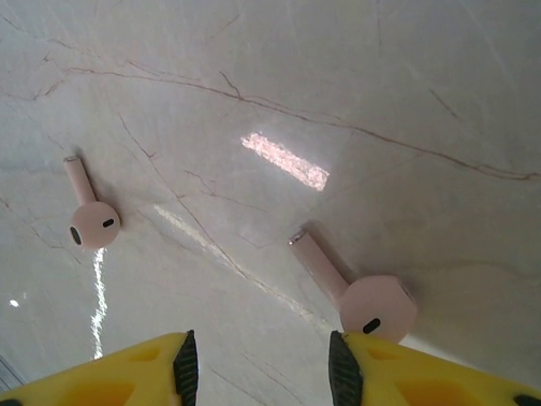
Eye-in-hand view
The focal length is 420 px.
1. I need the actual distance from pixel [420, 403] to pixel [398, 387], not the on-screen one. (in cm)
0.7 cm.
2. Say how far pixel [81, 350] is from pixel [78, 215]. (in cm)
10.5 cm.
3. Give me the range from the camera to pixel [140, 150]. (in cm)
12.4 cm.
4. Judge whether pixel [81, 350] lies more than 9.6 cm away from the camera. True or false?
True.
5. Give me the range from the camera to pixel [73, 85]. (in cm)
12.9 cm.
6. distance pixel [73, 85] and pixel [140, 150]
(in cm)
3.2 cm.
